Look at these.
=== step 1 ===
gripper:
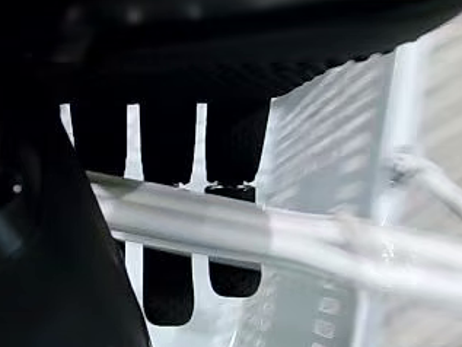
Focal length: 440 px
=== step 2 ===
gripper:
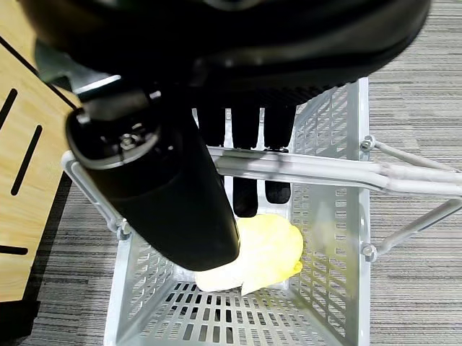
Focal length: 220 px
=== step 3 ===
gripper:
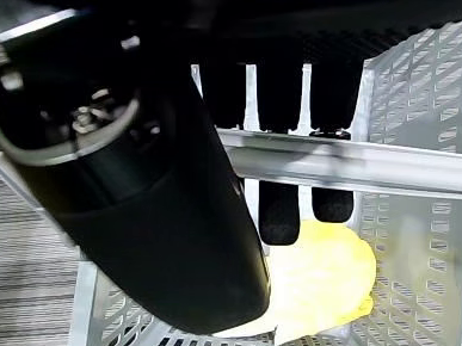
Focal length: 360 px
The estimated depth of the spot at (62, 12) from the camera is five centimetres.
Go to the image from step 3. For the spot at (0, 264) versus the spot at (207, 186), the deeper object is the spot at (0, 264).
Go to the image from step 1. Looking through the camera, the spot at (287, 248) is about fifteen centimetres away.
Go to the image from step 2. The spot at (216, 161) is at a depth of eleven centimetres.
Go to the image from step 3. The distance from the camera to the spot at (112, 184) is six centimetres.
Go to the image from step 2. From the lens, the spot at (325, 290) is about twenty-eight centimetres away.
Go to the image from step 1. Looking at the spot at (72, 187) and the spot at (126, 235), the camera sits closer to the spot at (72, 187).
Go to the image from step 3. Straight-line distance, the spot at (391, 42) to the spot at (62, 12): five centimetres.
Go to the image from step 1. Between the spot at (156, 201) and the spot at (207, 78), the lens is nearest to the spot at (207, 78).
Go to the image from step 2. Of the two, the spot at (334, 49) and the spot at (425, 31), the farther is the spot at (425, 31).
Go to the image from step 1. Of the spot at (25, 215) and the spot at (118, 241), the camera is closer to the spot at (25, 215).
